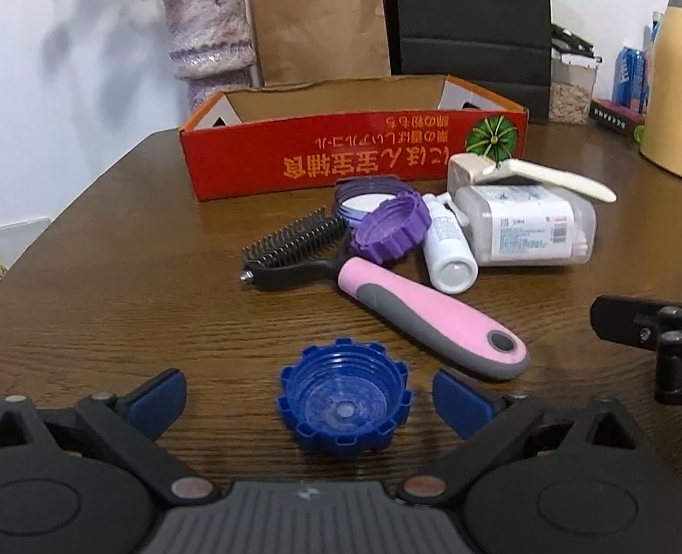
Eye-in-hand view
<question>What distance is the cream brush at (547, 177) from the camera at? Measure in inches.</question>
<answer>about 9.8in</answer>
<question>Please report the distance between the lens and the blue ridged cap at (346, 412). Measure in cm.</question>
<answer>about 14.8cm</answer>
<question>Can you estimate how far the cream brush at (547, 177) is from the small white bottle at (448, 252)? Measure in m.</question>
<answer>about 0.107m</answer>
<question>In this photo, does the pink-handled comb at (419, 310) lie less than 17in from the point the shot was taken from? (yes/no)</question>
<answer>yes</answer>
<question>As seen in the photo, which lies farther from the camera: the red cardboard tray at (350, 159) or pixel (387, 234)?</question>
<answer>the red cardboard tray at (350, 159)</answer>
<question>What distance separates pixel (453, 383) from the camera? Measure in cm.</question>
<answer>about 12.4cm</answer>
